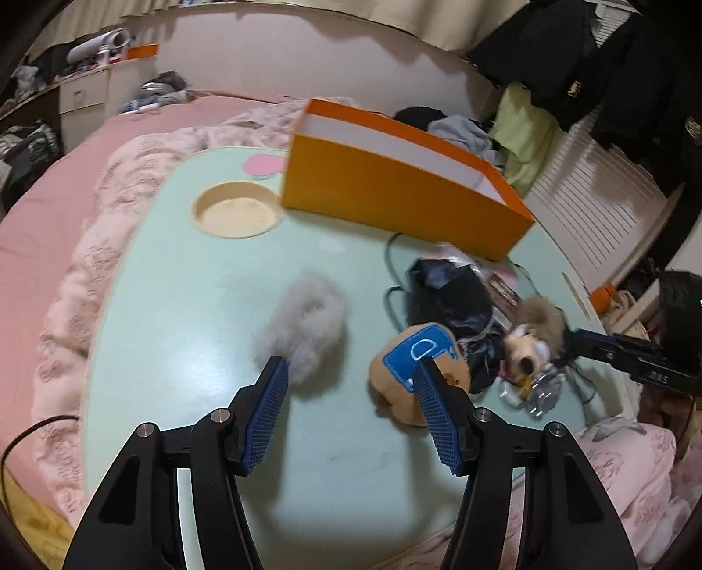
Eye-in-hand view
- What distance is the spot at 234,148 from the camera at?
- Approx. 26.0 centimeters.
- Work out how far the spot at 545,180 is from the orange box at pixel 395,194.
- Approx. 104.8 centimeters.
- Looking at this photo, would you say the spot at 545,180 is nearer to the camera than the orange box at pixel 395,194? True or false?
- False.
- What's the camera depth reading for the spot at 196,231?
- Approx. 17.0 centimeters.
